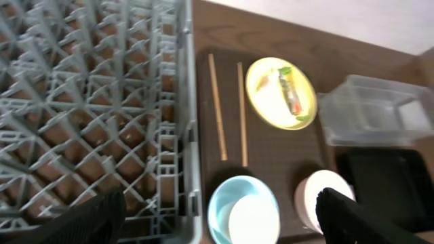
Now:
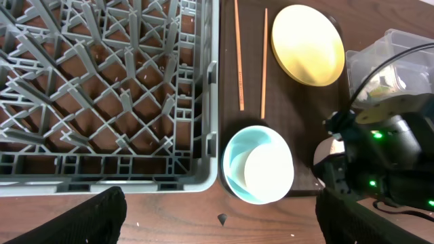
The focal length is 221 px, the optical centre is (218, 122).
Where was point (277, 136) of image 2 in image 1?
[260, 184]
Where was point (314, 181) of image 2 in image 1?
[301, 224]
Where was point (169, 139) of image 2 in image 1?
[152, 200]
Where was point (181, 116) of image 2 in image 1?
[164, 172]
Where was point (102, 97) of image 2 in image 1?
[84, 161]
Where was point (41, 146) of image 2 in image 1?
[17, 220]
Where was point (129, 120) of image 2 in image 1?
[112, 182]
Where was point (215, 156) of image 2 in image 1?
[198, 215]
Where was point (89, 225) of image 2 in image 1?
on the gripper
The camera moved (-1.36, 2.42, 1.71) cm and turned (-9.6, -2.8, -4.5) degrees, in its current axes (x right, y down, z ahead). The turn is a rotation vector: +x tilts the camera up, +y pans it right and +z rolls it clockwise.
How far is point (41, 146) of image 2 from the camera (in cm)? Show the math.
Same point in image 1: (17, 220)
Lens distortion: small
Without the rotation = (17, 220) rotated by (9.6, 2.8, 4.5) degrees = (40, 162)
Disparity in y = 162 - 146 = 16 px
Pixels from centre = 162 - 122 = 40 px
Depth = (focal length * move down - pixels from centre * move ahead) / disparity = (221 * 2.42 - 40 * 1.71) / 16 = (534.82 - 68.4) / 16 = 466.42 / 16 = 29.2 cm
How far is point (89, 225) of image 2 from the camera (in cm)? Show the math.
Same point in image 1: it moves with the camera, so can't triangulate
Depth ≈ 7.4 cm
